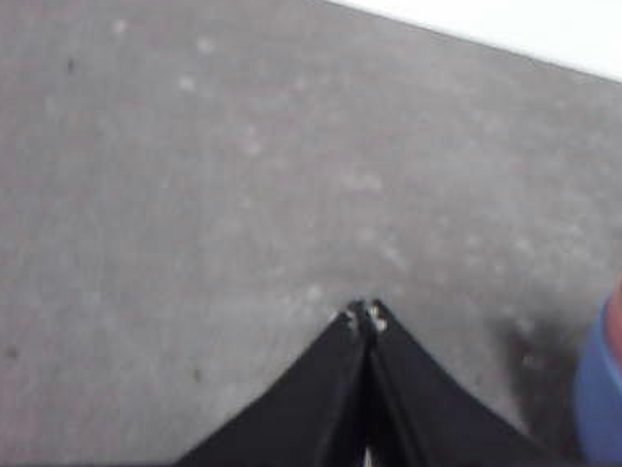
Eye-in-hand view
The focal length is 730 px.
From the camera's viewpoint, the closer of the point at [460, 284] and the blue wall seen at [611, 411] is the blue wall seen at [611, 411].
